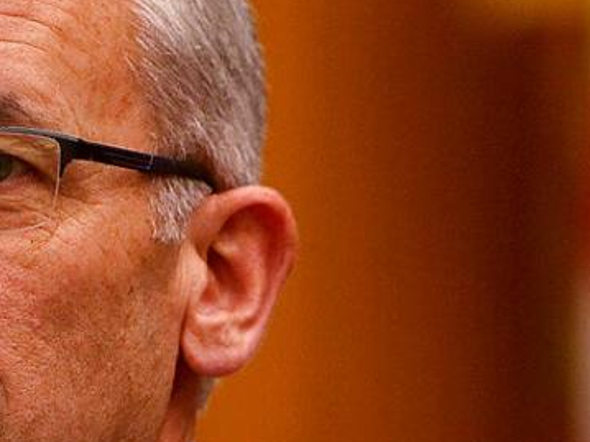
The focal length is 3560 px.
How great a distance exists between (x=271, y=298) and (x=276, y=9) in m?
3.55

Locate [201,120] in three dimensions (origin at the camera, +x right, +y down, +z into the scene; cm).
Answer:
(-10, -11, 385)

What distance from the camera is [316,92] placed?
24.7 ft

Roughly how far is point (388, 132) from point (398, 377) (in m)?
0.52

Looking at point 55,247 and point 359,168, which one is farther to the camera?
point 359,168

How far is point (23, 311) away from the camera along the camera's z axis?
3.49 meters

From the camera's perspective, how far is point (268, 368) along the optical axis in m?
7.48

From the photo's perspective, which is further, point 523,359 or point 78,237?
point 523,359

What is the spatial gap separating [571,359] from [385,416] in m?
0.43

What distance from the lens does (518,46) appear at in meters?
7.49

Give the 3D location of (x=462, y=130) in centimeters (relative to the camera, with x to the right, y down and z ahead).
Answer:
(35, -19, 755)

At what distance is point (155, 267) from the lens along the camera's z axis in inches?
147

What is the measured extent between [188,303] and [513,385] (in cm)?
383

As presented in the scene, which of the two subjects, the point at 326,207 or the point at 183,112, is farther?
the point at 326,207

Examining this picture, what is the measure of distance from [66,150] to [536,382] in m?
4.13

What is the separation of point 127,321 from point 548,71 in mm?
3825

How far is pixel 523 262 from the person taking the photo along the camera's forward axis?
764 centimetres

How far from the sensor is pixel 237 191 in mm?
3913

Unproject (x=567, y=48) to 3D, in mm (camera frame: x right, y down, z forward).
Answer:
(554, -351, 7286)

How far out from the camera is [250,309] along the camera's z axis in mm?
3987

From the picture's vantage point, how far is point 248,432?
7.45m
